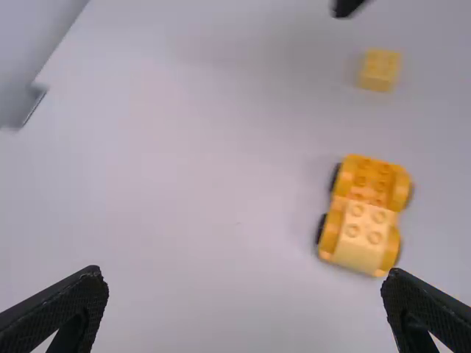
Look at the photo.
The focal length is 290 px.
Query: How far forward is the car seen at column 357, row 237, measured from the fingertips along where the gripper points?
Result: 3.9 in or so.
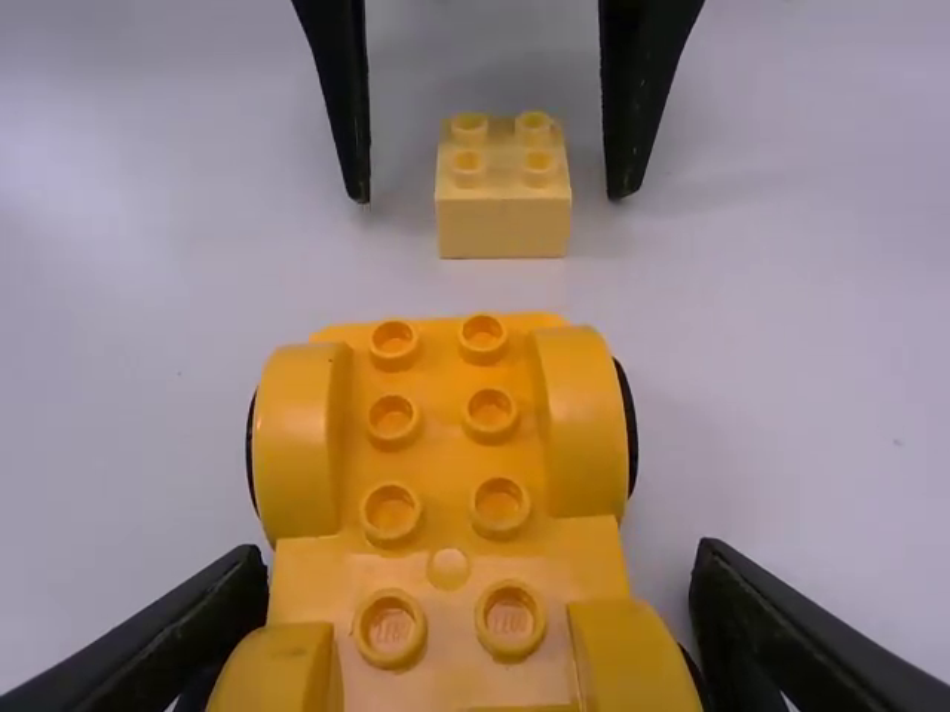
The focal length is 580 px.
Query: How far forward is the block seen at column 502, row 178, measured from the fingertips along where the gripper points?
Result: 2.9 in or so.
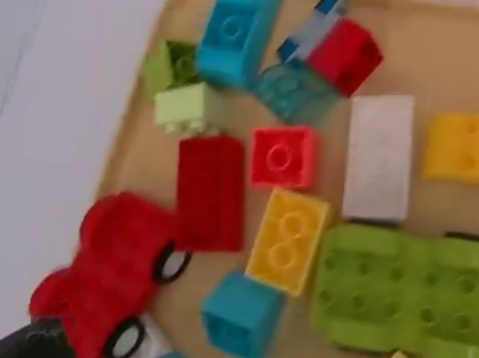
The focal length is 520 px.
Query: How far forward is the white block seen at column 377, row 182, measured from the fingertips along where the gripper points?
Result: 6.3 in or so.
